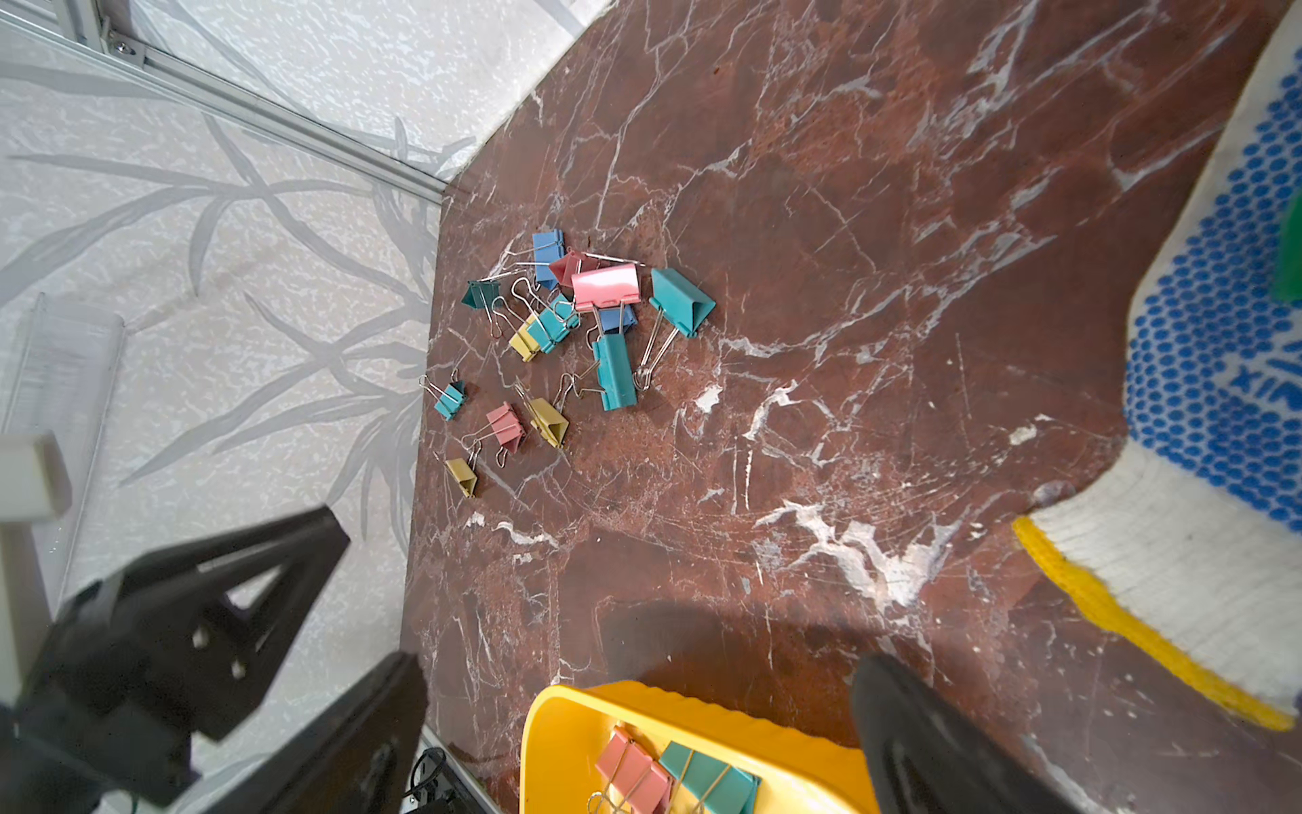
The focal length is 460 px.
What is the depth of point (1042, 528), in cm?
16.7
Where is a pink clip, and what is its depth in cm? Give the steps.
Pixel: (607, 286)
Endpoints: (574, 294), (638, 282)
Apparent size = √((638 - 574)² + (294 - 282)²) = 65 px
Actual size ≈ 5.0 cm
Depth = focal length · actual size / apparent size = 460 · 5.0 / 65 = 35.4 cm
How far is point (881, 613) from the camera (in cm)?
21.0
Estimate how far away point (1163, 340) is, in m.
0.148
